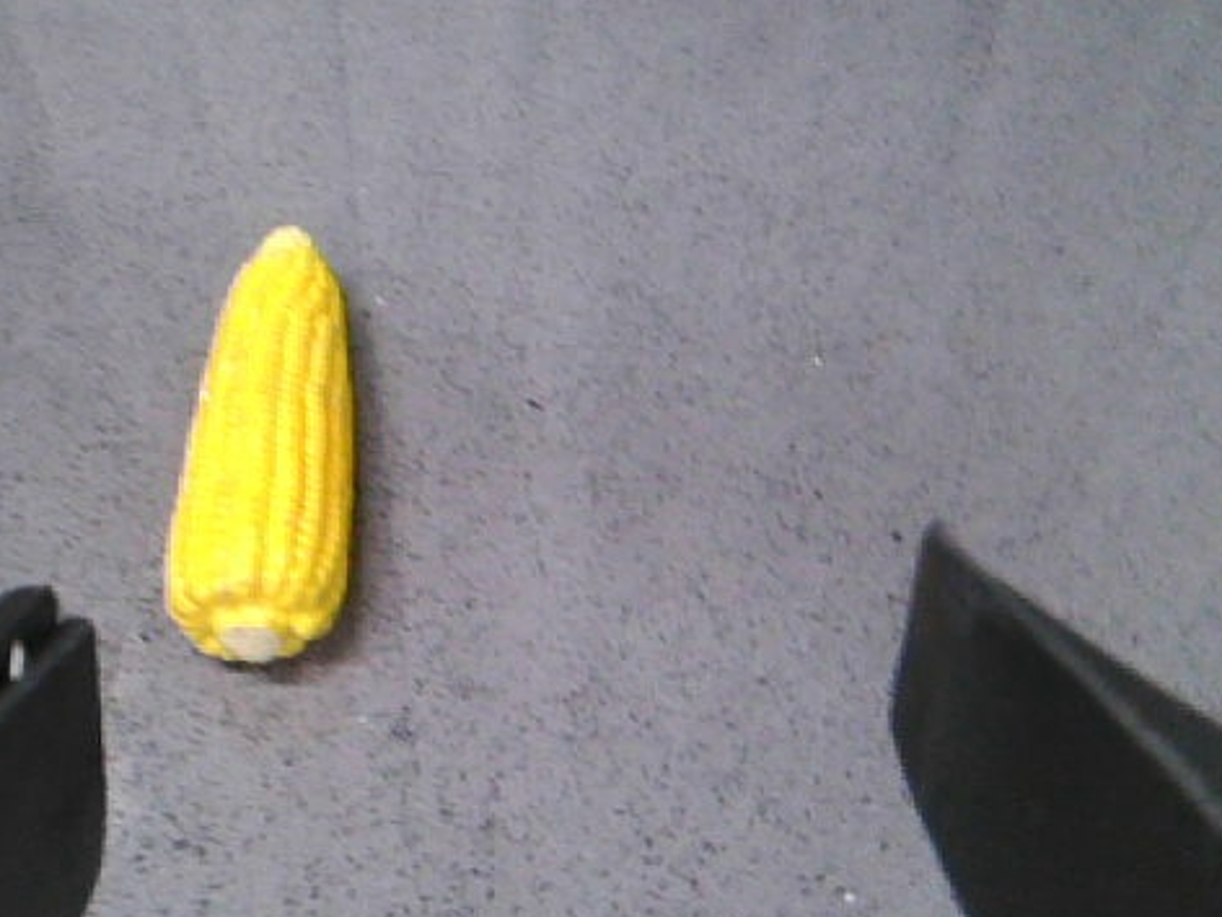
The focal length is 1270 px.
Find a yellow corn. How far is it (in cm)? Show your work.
Pixel: (262, 506)
Endpoints: (189, 438), (352, 451)
Size in pixels = √((352 − 189)² + (451 − 438)²) = 164 px
Physical size ≈ 4.9 cm
Depth = focal length × physical size / size in pixels = 1270 × 4.9 / 164 = 37.9 cm
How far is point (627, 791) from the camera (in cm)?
34.0
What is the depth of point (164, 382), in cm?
46.1
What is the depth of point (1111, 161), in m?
0.56
